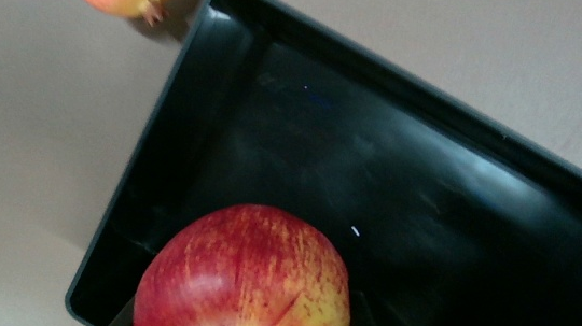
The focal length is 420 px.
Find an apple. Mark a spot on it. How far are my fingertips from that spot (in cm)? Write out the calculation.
Where the fingertips would meet: pixel (248, 322), depth ≈ 16.4 cm
Apple: pixel (241, 319), depth ≈ 11.9 cm
Ahead = object depth - fingertip depth = 11.9 - 16.4 = -4.5 cm
Right of the fingertips ≈ 0.1 cm
Down from the fingertips ≈ -1.8 cm
Total distance = √(ahead² + right² + down²) = √((-4.5)² + 0.1² + (-1.8)²) = 4.8 cm
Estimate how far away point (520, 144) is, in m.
0.26
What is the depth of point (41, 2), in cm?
34.0
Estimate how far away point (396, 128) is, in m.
0.33
